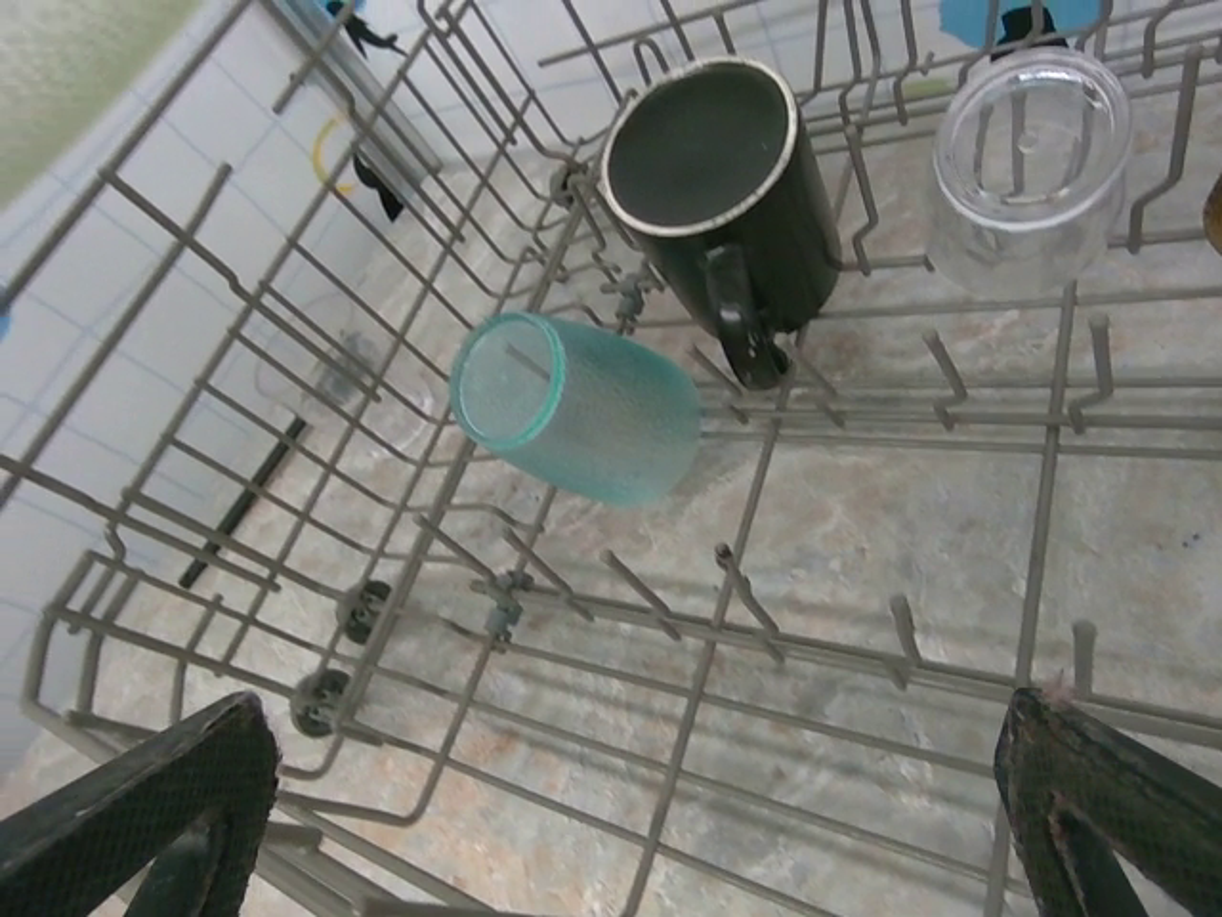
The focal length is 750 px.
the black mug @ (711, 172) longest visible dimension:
5 inches.
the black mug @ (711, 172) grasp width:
3 inches.
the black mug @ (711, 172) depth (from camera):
11 inches.
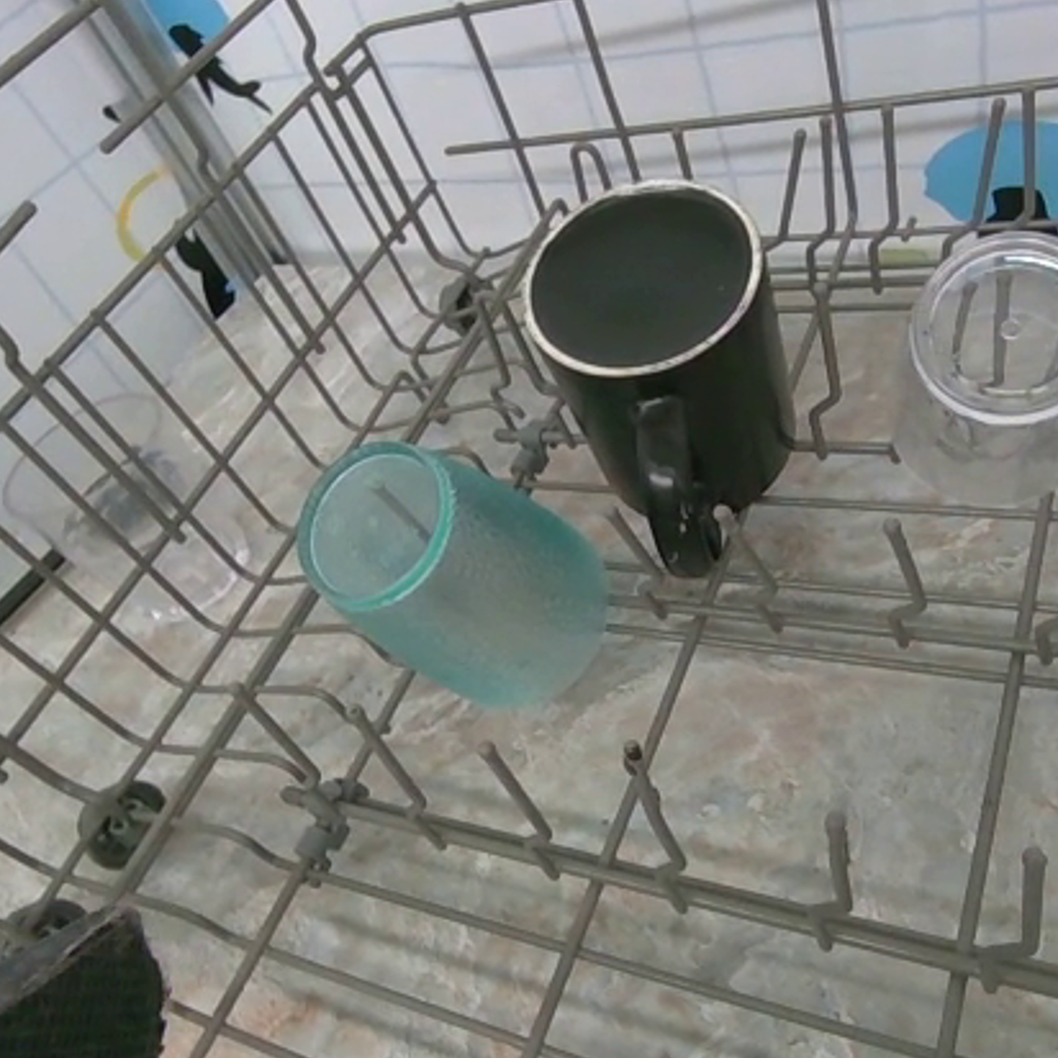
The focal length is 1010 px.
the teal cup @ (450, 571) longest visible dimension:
4 inches.
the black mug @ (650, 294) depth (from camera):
13 inches.
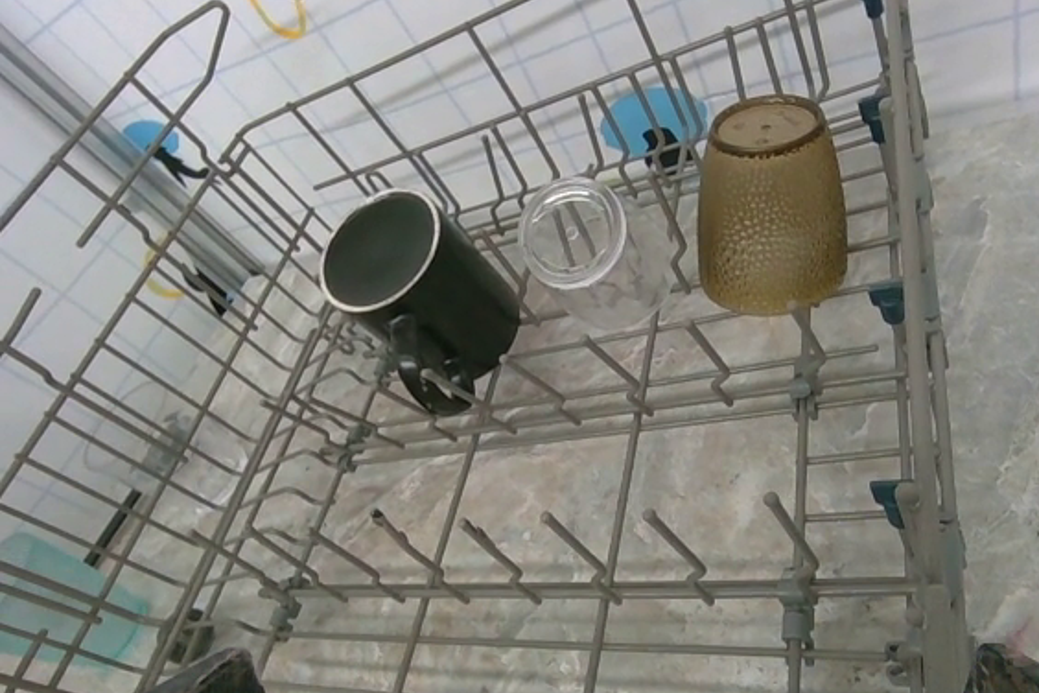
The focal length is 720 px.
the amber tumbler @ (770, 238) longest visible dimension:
4 inches.
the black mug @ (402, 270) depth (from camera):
15 inches.
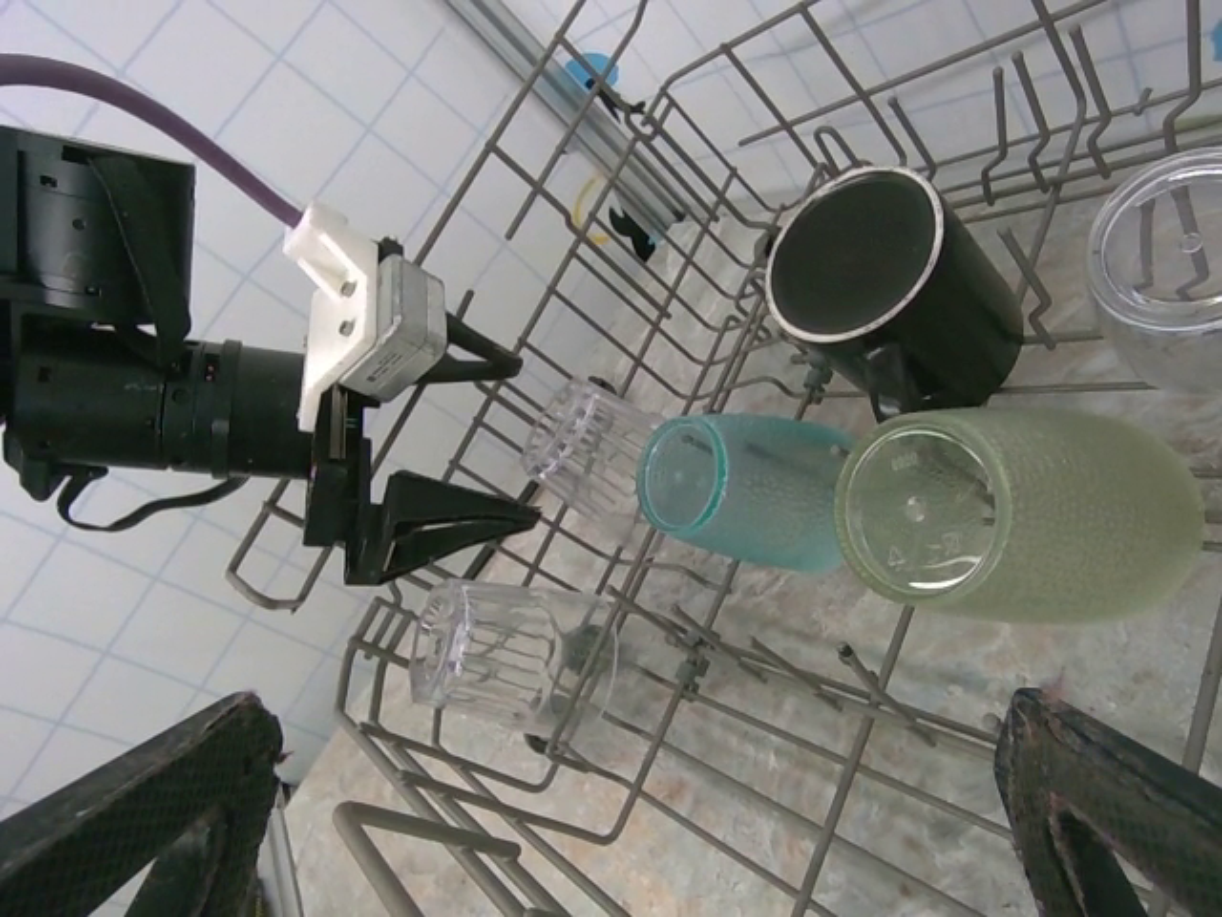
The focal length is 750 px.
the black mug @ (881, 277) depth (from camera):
11 inches.
